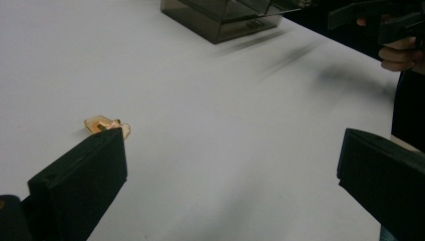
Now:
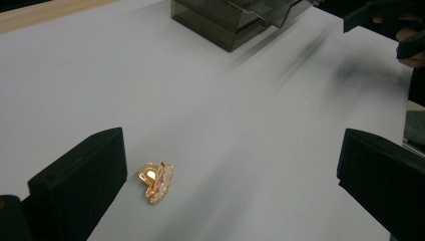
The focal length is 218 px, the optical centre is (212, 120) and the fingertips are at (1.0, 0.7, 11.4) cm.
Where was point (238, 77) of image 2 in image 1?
[220, 65]
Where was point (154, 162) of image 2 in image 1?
[108, 116]
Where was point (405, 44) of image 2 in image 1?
[385, 26]
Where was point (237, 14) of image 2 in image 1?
[222, 2]
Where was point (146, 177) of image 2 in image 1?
[94, 128]
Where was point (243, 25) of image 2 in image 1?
[229, 18]
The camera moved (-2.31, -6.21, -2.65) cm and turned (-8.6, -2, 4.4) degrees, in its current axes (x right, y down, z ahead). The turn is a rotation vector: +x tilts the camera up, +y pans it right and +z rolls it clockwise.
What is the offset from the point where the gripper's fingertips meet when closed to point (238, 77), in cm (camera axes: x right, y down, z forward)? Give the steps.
Same point in image 1: (220, 65)
Lens distortion: small
Corrected for the turn = (220, 65) rotated by (8.6, 2, -4.4) degrees = (222, 28)
Shift in y = 28 - 77 = -49 px
Pixels from centre = 28 - 120 = -92 px
Depth = (focal length · move down - pixels from centre · move ahead) / shift = (218 · (-6.21) - (-92) · (-2.65)) / (-49) = (-1353.78 - 243.8) / (-49) = -1597.58 / (-49) = 32.6 cm
Right of the camera = (x - centre x) · depth / focal length = (238 - 212) · 32.6 / 218 = 3.9 cm
Down from the camera = (y - centre y) · depth / focal length = (77 - 120) · 32.6 / 218 = -6.4 cm
Offset = (right, down, depth) - fingertips = (3.9, -6.4, 32.6) - (1.0, 0.7, 11.4) = (2.9, -7.1, 21.2) cm
Is that point where the fingertips would close? no
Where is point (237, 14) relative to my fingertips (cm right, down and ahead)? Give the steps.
Same point in image 1: (222, 2)
Lens distortion: small
Corrected for the turn = (222, 2) rotated by (8.6, 2, -4.4) degrees = (220, -45)
Shift in y = -45 - 14 = -59 px
Pixels from centre = -45 - 120 = -165 px
Depth = (focal length · move down - pixels from centre · move ahead) / shift = (218 · (-6.21) - (-165) · (-2.65)) / (-59) = (-1353.78 - 437.25) / (-59) = -1791.03 / (-59) = 30.4 cm
Right of the camera = (x - centre x) · depth / focal length = (237 - 212) · 30.4 / 218 = 3.5 cm
Down from the camera = (y - centre y) · depth / focal length = (14 - 120) · 30.4 / 218 = -14.8 cm
Offset = (right, down, depth) - fingertips = (3.5, -14.8, 30.4) - (1.0, 0.7, 11.4) = (2.5, -15.5, 19.0) cm
Is that point where the fingertips would close? no
